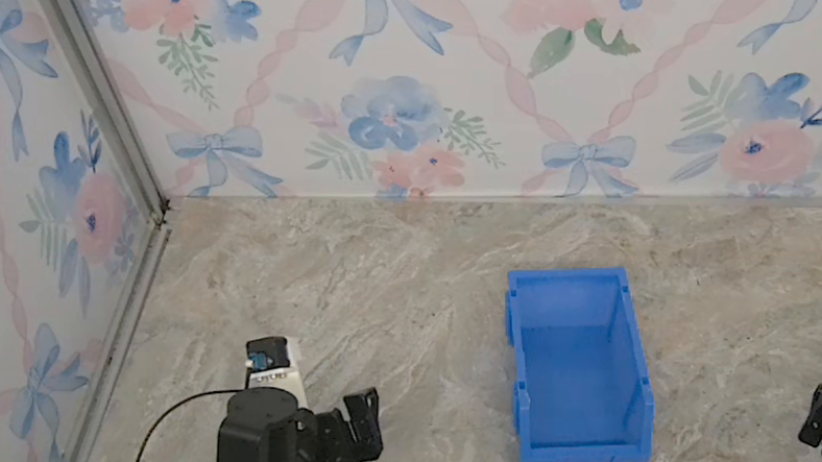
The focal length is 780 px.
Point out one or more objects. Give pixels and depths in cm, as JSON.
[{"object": "blue plastic bin", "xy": [580, 378], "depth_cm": 104.7}]
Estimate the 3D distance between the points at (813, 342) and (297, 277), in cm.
73.1
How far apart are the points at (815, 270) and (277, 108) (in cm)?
81.8
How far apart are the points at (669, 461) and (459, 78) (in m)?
0.584
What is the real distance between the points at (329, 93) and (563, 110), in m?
0.338
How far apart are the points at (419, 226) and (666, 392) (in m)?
0.443
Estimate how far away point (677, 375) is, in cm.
102.5
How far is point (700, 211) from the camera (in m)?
1.217
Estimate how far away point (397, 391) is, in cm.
101.6
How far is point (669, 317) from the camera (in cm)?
109.2
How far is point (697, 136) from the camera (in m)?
1.167
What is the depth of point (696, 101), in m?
1.123
